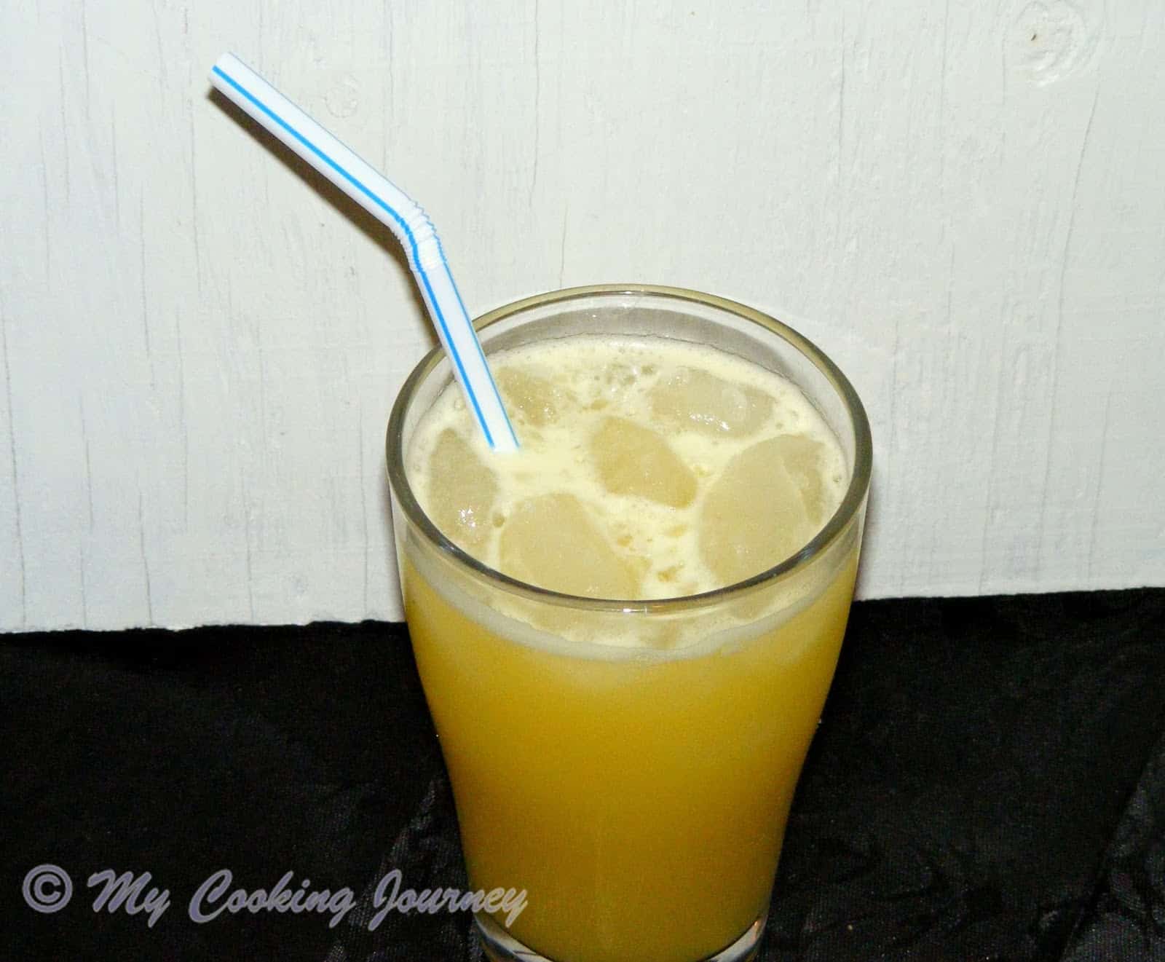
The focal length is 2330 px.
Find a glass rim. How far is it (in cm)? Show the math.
Position in the image: (664, 602)
Edges: (388, 462), (871, 452)
Size in pixels = √((871 − 388)² + (462 − 452)²) = 483 px
True size ≈ 7.8 cm
Depth = focal length × true size ÷ size in pixels = 2330 × 7.8 ÷ 483 = 37.6 cm
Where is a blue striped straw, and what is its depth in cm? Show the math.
Position in the image: (395, 221)
Edges: (231, 54), (518, 445)
Size in pixels = √((518 − 231)² + (445 − 54)²) = 485 px
True size ≈ 8.2 cm
Depth = focal length × true size ÷ size in pixels = 2330 × 8.2 ÷ 485 = 39.4 cm
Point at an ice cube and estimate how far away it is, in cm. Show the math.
Position in the image: (753, 515)
Edges: (728, 584), (780, 438)
Size in pixels = √((780 − 728)² + (584 − 438)²) = 155 px
True size ≈ 2.5 cm
Depth = focal length × true size ÷ size in pixels = 2330 × 2.5 ÷ 155 = 37.6 cm
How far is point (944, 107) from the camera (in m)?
0.44
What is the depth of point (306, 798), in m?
0.44
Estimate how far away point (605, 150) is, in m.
0.43
